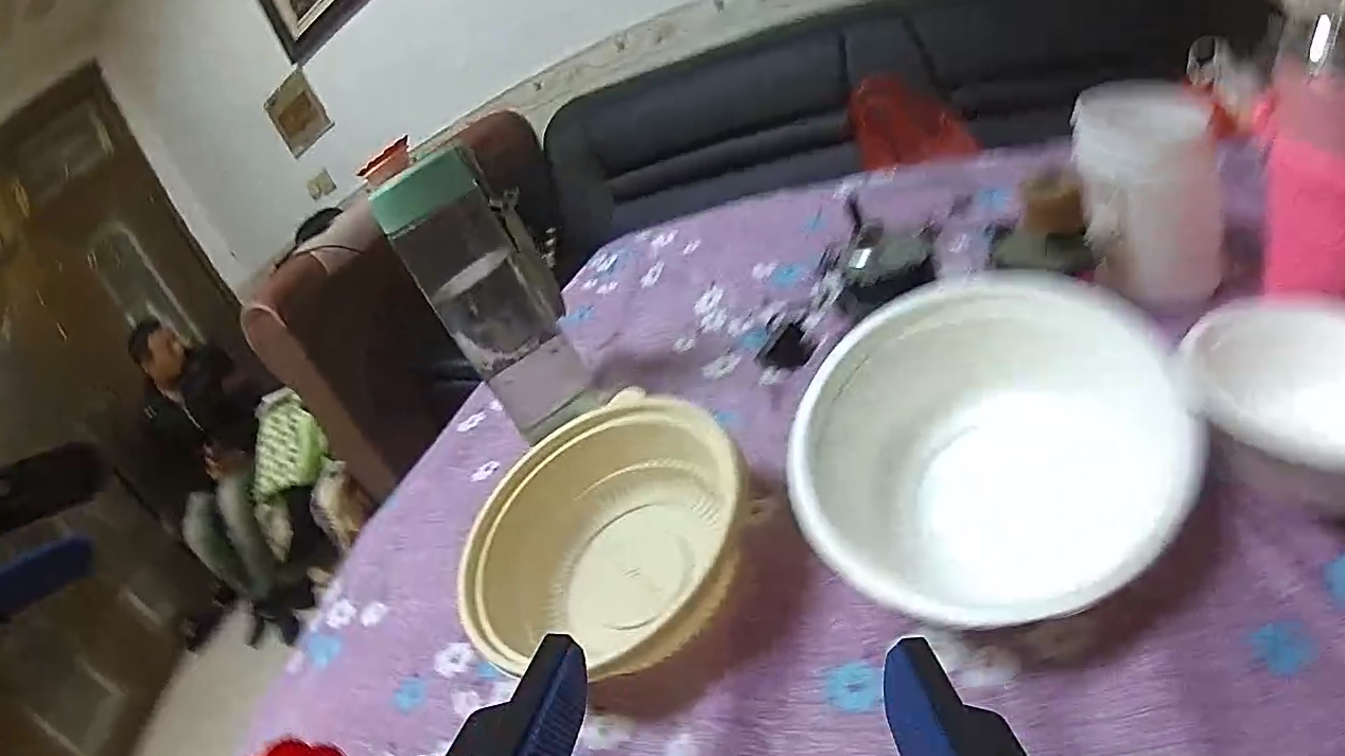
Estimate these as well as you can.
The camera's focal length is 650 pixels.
[request] Gust hitting the white bowl seen at (997, 451) on its outward-facing side: would it move left or right in the photo?
[reply] left
[request] Would cropping away the right half of this picture keep the green lid in view?
[reply] yes
[request] If air were blown at the green lid from the outside inward toward the photo's middle, which way would the green lid be pushed, left or right?
[reply] right
[request] To put the white bowl seen at (997, 451) dead centre, is aiming the camera a bit more to the left the correct fix?
[reply] no
